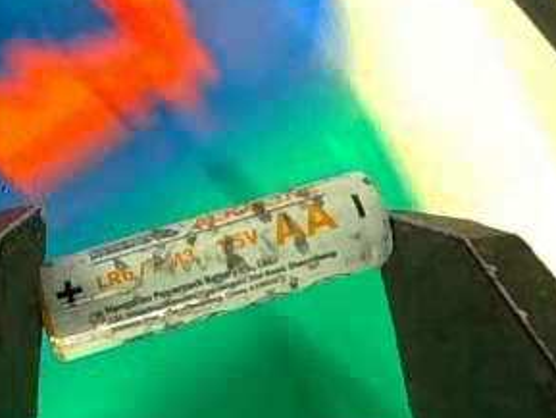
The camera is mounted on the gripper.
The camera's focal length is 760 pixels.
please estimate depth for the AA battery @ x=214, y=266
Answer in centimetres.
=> Maybe 9.7cm.
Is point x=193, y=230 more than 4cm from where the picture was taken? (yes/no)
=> yes
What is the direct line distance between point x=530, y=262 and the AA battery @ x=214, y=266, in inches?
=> Close to 1.5in.
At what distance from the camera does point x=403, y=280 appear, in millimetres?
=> Depth: 99mm.
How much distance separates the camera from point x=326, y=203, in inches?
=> Its depth is about 4.0in.
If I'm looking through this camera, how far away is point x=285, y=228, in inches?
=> Somewhere near 3.9in.
